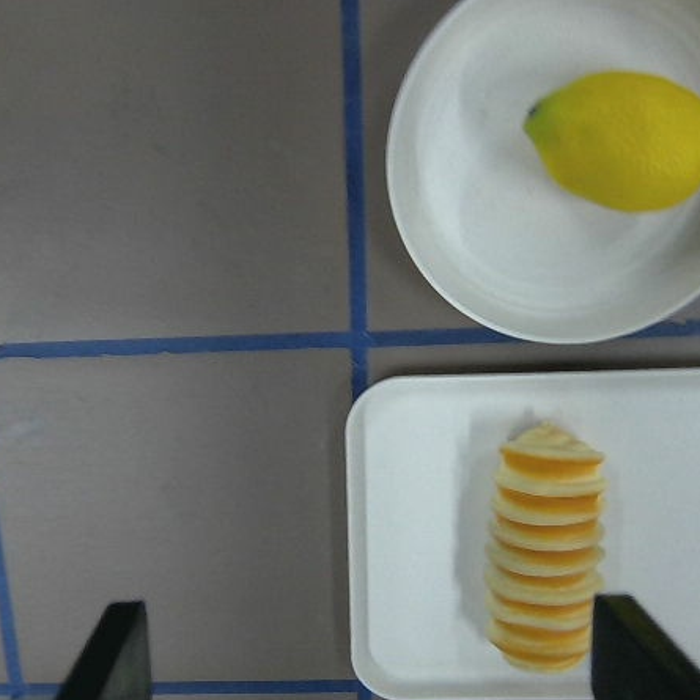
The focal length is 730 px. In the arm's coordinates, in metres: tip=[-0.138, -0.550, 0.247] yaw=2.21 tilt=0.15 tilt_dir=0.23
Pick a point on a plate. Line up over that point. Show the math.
Plate: pixel (545, 265)
Spot straight below the gripper: (361, 352)
Error right in the image: about 0.096 m
Error up in the image: about 0.048 m
Image right, in the arm's axes = (cos(yaw), sin(yaw)) = (cos(2.21), sin(2.21)) = (-0.597, 0.803)
Image up, in the arm's axes = (-sin(yaw), cos(yaw)) = (-0.803, -0.597)
Move = error right * image right + error up * image up = 0.096 * (-0.597, 0.803) + 0.048 * (-0.803, -0.597) = (-0.096, 0.048) m
Target = tip + move = (-0.138, -0.550) + (-0.096, 0.048) = (-0.234, -0.502) m
Distance to move = sqrt((-0.096)^2 + 0.048^2) = 0.107 m
Lined up before the move (within 0.02 m)? 0.107 >= 0.02, so no
